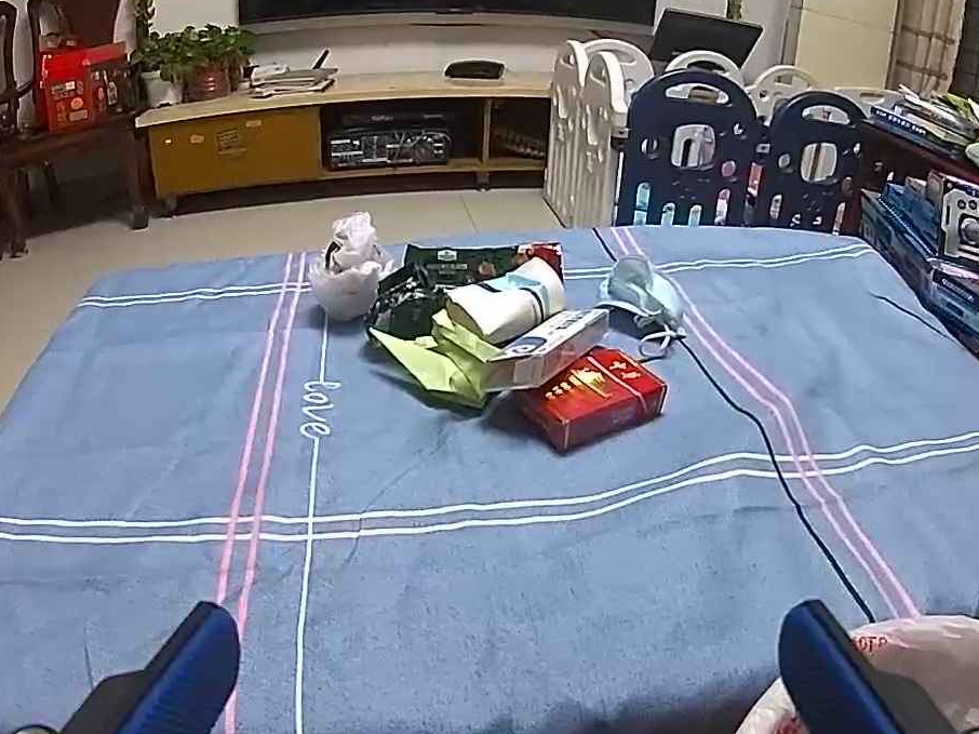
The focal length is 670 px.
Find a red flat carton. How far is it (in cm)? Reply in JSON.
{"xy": [588, 399], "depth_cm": 42.6}
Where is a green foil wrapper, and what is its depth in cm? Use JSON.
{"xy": [439, 365], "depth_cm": 45.0}
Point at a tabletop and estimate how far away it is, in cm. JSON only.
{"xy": [492, 548], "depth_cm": 34.6}
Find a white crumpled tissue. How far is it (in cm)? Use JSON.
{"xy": [347, 269], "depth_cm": 50.6}
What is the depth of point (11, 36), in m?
1.807
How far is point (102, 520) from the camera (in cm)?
34.2
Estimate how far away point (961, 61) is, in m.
2.174
